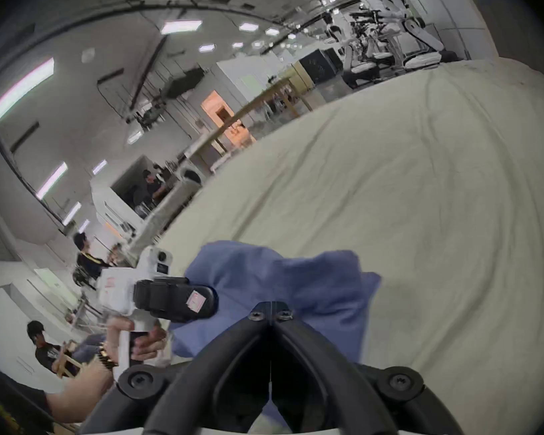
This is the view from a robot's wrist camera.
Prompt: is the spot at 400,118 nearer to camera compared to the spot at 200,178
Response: Yes

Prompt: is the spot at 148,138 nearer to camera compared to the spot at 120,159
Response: No

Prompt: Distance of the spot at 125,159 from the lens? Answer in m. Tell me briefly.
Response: The z-distance from the camera to the spot at 125,159 is 5.52 meters.

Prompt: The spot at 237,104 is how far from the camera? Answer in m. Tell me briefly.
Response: From where the picture was taken, the spot at 237,104 is about 6.45 meters away.

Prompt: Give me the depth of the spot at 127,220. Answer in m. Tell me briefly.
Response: Along the camera's viewing axis, the spot at 127,220 is 5.63 meters out.

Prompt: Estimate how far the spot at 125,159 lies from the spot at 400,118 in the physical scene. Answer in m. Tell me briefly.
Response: The spot at 400,118 and the spot at 125,159 are 8.04 meters apart.

